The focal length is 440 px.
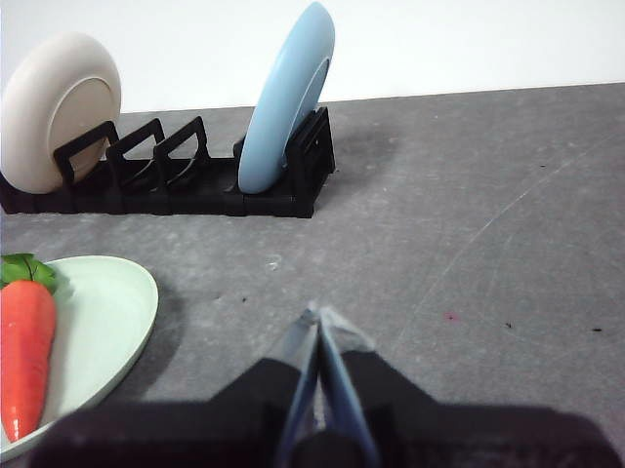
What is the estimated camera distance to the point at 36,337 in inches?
12.24

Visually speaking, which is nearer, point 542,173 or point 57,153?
point 542,173

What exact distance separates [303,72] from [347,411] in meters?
0.335

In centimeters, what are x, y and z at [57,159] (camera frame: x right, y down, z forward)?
(-29.4, -8.2, 49.4)

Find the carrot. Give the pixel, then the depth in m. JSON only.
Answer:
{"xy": [24, 351], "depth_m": 0.295}

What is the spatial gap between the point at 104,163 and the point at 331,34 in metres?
0.360

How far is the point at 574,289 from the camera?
31.3 cm

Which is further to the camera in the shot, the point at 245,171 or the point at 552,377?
the point at 245,171

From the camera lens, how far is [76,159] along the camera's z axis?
52.9cm

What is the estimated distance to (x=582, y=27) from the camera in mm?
633

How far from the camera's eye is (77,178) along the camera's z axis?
551 mm

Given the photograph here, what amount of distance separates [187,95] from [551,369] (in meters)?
0.770

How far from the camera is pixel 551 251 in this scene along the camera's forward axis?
1.153 feet

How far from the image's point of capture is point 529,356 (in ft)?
0.890

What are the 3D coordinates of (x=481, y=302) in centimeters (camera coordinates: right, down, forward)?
(11.5, 5.0, 31.5)

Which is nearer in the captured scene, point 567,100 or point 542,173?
point 542,173

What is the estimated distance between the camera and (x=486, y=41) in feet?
2.206

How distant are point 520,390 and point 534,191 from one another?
0.239 m
